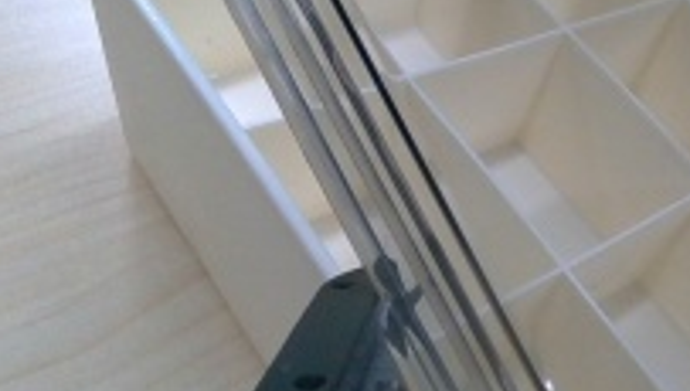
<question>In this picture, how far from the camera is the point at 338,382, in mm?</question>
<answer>71 mm.</answer>
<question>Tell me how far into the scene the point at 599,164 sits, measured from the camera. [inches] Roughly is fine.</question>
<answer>9 in.</answer>
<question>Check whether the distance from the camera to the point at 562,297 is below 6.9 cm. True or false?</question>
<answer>False.</answer>
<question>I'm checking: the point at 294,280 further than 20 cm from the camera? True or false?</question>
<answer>False.</answer>
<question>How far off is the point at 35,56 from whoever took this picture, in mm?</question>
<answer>241 mm.</answer>
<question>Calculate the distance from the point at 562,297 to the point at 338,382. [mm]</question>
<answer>102 mm.</answer>
